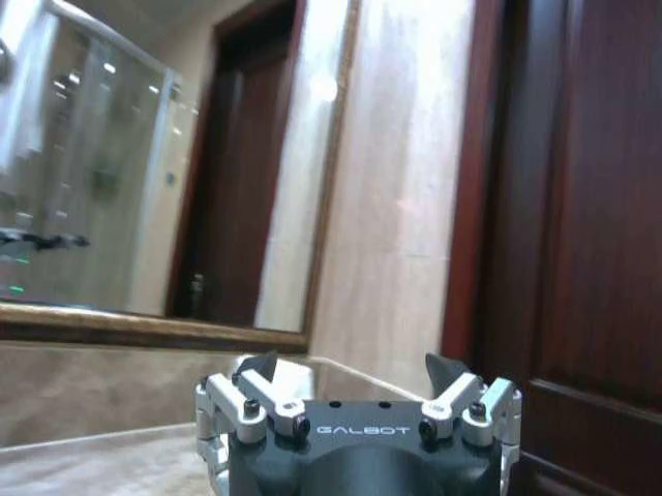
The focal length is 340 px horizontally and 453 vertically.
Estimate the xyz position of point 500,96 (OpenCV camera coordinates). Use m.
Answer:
(0.418, -0.292, 0.862)

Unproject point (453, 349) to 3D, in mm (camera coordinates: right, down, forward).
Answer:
(273, 175, 785)

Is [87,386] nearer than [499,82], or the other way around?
[87,386]

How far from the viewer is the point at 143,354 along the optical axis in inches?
24.38

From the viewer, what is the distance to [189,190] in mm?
1601

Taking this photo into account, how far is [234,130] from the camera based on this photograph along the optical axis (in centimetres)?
154.7

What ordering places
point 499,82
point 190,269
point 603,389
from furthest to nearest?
point 190,269 > point 499,82 > point 603,389

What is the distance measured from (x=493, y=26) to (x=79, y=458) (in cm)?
109.0

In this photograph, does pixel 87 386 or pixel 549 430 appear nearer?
pixel 87 386

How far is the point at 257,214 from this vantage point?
133.5cm

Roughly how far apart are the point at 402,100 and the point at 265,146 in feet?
2.04

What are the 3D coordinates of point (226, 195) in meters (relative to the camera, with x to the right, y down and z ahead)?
(-0.489, -0.178, 1.503)

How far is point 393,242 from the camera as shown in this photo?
3.140 ft

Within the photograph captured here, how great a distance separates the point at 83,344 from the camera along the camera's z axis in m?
0.55

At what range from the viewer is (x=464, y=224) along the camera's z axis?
0.82m

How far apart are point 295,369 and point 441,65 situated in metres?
0.74

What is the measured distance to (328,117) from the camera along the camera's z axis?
118.8cm

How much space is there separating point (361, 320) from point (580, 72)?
2.374ft

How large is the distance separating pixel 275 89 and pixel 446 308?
99.8 centimetres

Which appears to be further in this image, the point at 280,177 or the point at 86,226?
the point at 86,226

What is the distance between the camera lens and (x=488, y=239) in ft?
2.71

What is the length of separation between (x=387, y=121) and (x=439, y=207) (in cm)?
28.2

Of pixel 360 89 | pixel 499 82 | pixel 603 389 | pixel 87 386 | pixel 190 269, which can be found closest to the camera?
pixel 87 386
